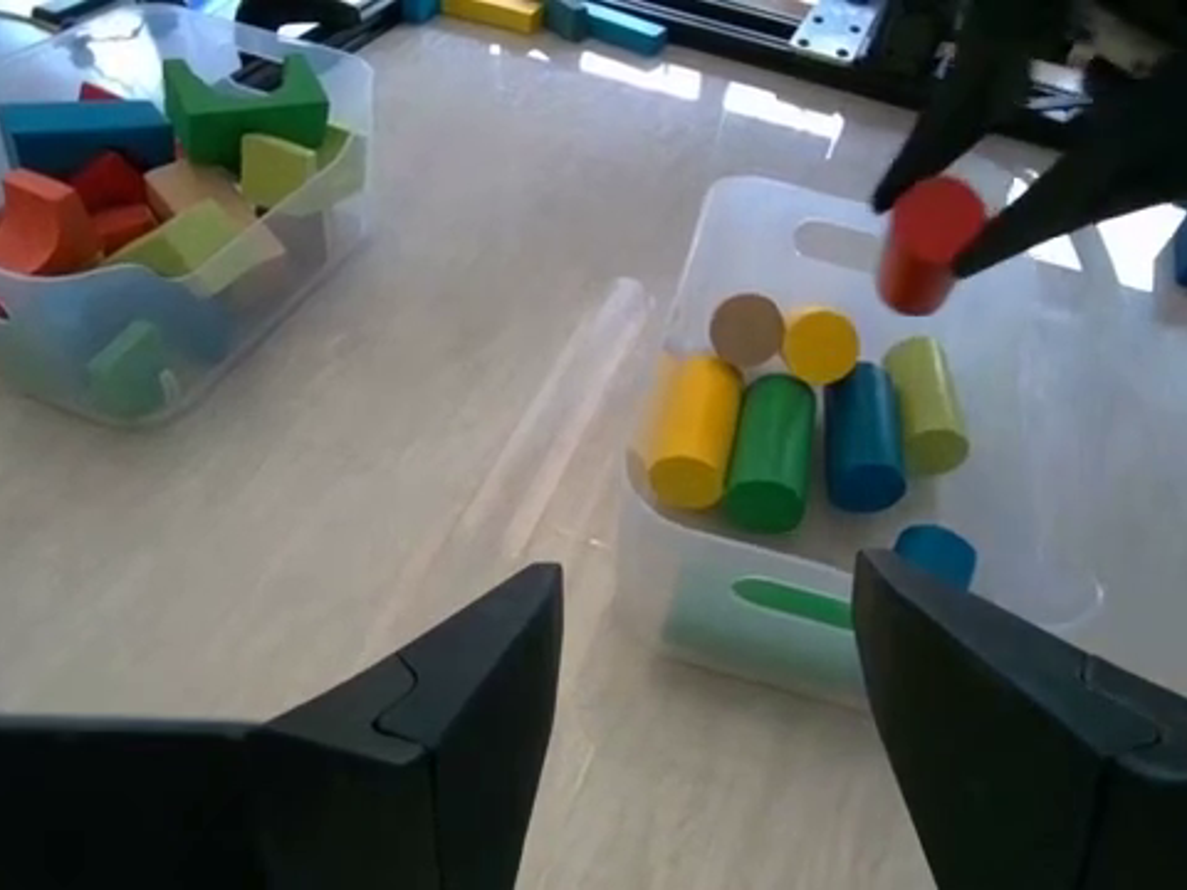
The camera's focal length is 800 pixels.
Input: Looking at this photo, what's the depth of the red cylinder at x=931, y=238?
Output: 9.7 inches
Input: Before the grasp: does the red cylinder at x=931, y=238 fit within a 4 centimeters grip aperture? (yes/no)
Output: Yes
